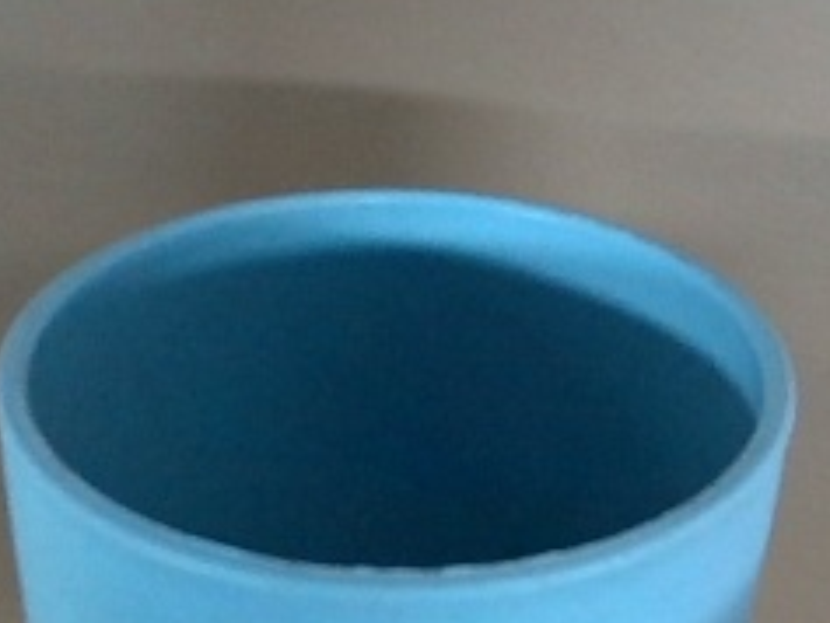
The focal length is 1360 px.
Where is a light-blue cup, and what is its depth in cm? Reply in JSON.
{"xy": [393, 481], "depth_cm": 18.1}
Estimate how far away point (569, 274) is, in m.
0.163
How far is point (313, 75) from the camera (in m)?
0.217
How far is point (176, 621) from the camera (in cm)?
11.1
